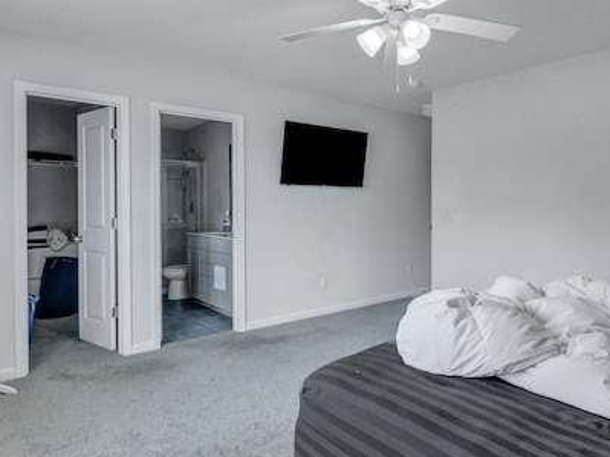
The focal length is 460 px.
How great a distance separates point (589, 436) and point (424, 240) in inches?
194

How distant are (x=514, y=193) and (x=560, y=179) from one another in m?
0.42

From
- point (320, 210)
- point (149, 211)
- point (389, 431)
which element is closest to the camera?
point (389, 431)

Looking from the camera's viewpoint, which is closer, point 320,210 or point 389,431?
point 389,431

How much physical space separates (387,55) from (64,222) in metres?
4.64

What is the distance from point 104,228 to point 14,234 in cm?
64

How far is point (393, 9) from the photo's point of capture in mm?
2112

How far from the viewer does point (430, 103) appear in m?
5.16

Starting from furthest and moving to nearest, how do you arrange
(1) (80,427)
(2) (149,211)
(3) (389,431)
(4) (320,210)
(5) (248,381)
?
(4) (320,210), (2) (149,211), (5) (248,381), (1) (80,427), (3) (389,431)

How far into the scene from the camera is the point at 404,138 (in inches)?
220

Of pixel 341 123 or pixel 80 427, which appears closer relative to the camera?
pixel 80 427

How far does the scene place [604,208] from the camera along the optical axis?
3.30 meters

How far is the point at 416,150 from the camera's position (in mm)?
5722

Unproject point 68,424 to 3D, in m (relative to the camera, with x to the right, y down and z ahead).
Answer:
(-1.25, 1.04, 2.73)

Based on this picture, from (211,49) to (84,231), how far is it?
1.92 m

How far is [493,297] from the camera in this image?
5.82 ft

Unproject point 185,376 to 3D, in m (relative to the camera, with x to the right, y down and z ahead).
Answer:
(-0.79, 1.00, 3.35)

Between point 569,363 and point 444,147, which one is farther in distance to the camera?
point 444,147

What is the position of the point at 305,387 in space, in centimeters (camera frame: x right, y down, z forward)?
(1, 52, 156)

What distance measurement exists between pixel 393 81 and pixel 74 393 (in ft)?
11.4

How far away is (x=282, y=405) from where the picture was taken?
111 inches

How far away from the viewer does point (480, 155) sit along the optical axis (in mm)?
4169

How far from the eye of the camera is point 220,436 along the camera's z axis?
2486mm
